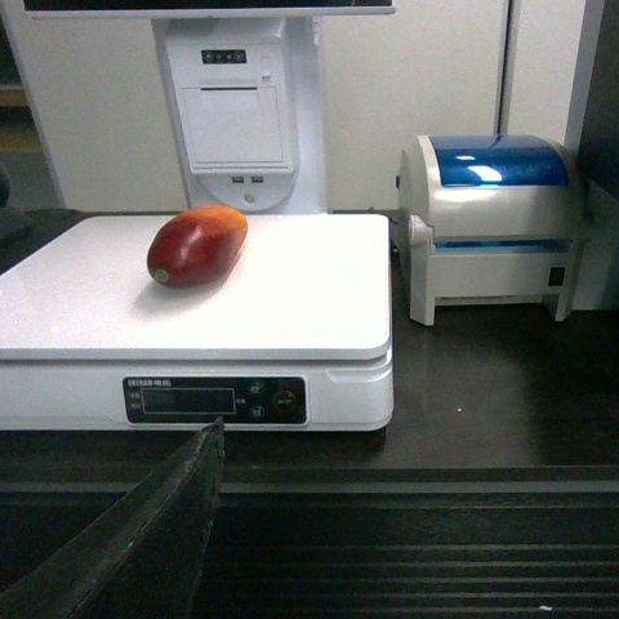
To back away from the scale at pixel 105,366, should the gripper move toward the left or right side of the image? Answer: right
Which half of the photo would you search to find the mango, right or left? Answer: left
